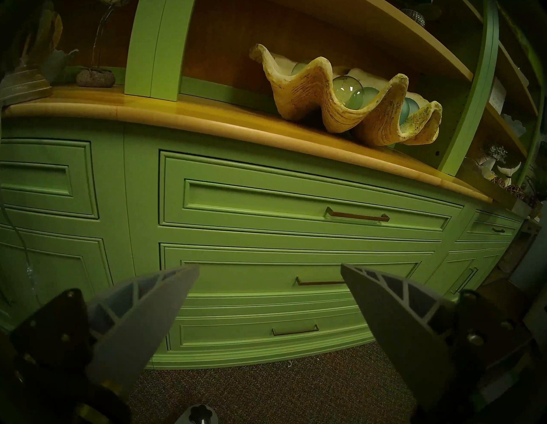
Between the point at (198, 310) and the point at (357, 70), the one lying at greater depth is the point at (357, 70).
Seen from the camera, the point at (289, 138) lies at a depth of 0.311m.
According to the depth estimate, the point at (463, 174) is 0.680m from the camera.
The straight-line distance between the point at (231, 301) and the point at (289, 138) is 0.415m.
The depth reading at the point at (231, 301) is 0.514m.
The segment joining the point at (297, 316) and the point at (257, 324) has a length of 0.126m.
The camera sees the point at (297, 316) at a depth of 0.630m.
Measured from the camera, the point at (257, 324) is 0.602m away.
